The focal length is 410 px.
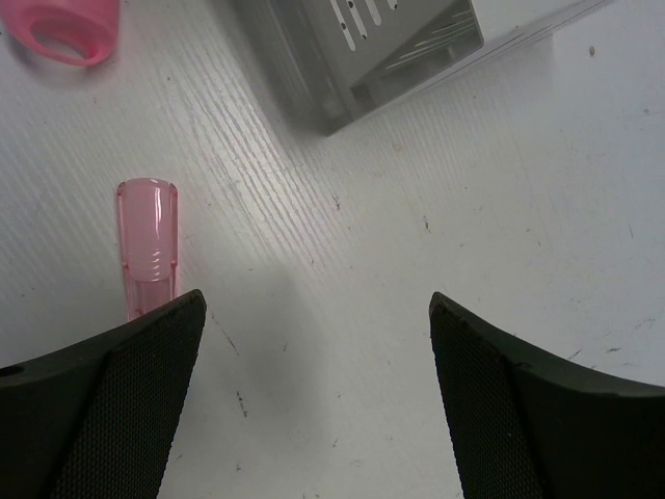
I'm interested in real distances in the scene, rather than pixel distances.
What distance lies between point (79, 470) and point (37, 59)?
0.19 metres

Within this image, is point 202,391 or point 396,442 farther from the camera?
point 396,442

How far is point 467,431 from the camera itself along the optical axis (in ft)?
0.35

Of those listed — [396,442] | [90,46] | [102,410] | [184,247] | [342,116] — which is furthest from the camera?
[396,442]

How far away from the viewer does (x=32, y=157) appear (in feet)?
0.60

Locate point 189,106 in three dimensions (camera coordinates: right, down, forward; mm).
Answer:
(-73, -76, 206)

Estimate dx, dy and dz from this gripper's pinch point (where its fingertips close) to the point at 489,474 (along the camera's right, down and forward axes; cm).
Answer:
(4.2, 3.3, -5.7)

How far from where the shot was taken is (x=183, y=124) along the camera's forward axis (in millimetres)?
205

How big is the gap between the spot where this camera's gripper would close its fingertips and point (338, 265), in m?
0.09

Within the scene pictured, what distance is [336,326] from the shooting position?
0.24 metres

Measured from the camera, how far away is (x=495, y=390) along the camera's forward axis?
90 mm

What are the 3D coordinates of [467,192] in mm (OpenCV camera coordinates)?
(89, -41, 268)

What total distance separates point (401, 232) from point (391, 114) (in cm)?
7.1

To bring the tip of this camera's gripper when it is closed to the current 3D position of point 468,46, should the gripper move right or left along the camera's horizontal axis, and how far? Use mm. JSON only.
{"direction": "right", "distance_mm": 46}

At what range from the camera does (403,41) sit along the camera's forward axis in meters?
0.15

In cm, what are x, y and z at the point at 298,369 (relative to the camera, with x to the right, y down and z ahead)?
(-2.0, 6.6, 23.7)

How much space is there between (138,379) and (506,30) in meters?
0.14

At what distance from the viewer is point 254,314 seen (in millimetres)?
226

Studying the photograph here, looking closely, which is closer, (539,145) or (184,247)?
(184,247)

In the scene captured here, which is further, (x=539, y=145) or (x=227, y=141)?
(x=539, y=145)

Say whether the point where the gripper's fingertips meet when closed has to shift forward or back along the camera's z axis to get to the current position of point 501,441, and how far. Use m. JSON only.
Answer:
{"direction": "back", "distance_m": 0.063}

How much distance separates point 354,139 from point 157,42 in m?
0.11

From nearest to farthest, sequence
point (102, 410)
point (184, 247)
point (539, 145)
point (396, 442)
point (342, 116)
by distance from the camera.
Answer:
point (102, 410), point (184, 247), point (342, 116), point (396, 442), point (539, 145)

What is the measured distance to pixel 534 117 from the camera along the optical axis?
0.28 m

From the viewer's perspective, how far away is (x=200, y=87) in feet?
0.68

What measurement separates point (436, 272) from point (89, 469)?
22.1 centimetres
